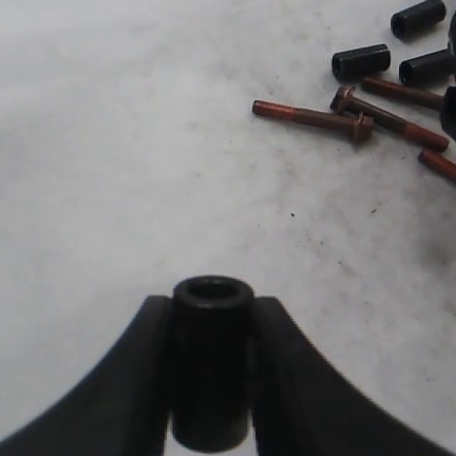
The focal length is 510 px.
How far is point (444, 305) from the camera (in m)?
0.281
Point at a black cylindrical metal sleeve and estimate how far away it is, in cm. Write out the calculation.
Pixel: (211, 330)
Edges: (175, 363), (247, 365)
Apparent span = √((247 - 175)² + (365 - 363)²) = 72 px
Actual span ≈ 1.5 cm
Distance from the camera = focal length × actual span / apparent span = 510 × 1.5 / 72 = 10.6 cm
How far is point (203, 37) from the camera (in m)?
0.363
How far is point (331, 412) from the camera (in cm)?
7.2
